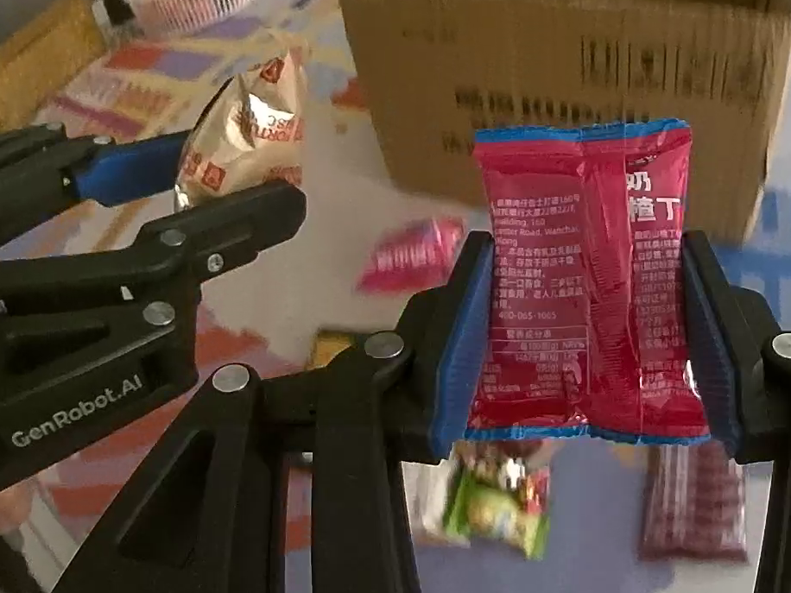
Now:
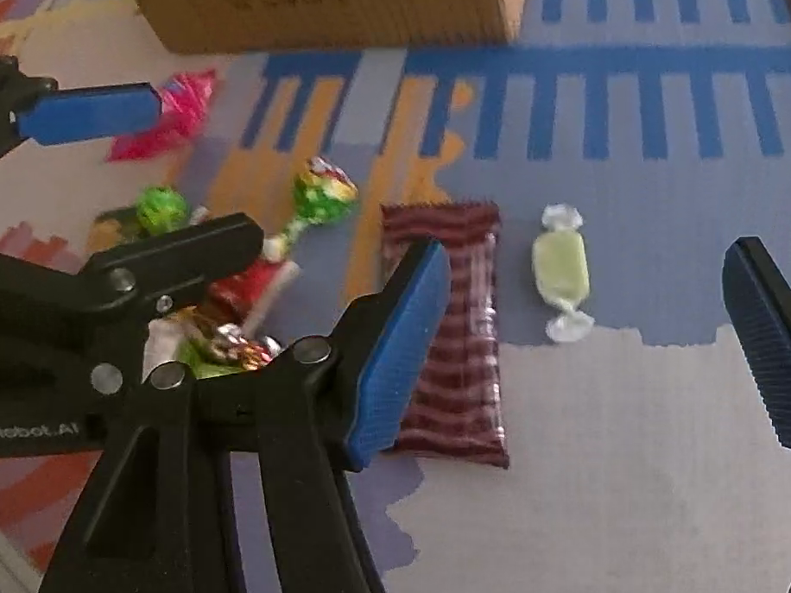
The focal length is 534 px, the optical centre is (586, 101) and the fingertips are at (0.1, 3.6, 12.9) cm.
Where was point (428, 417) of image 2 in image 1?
[691, 531]
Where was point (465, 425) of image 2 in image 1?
[718, 536]
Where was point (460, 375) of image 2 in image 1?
[717, 500]
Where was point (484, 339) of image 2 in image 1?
[736, 476]
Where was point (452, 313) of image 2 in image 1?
[715, 457]
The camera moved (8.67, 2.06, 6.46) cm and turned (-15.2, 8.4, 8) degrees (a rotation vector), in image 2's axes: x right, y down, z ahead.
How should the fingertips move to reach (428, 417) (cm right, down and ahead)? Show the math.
In image 1: (691, 531)
Lens distortion: too large to triangulate
Depth ~ 14.2 cm
Right of the camera ~ -5.0 cm
Down from the camera ~ 10.0 cm
From the fingertips = (right, down, depth) - fingertips = (-5.0, 10.0, 14.2) - (0.1, 3.6, 12.9) = (-5.1, 6.4, 1.3) cm
Between the fingers? no
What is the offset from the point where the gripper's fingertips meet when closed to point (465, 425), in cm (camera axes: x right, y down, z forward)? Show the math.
In image 1: (718, 536)
Lens distortion: too large to triangulate
Depth ~ 14.2 cm
Right of the camera ~ -3.8 cm
Down from the camera ~ 10.1 cm
From the fingertips = (right, down, depth) - fingertips = (-3.8, 10.1, 14.2) - (0.1, 3.6, 12.9) = (-3.9, 6.5, 1.3) cm
Between the fingers? no
